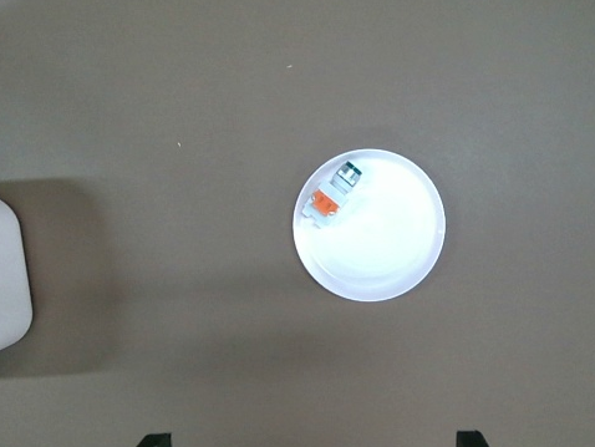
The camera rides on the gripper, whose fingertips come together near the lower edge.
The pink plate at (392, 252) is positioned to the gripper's right.
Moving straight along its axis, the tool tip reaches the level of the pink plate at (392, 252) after 44.2 centimeters.
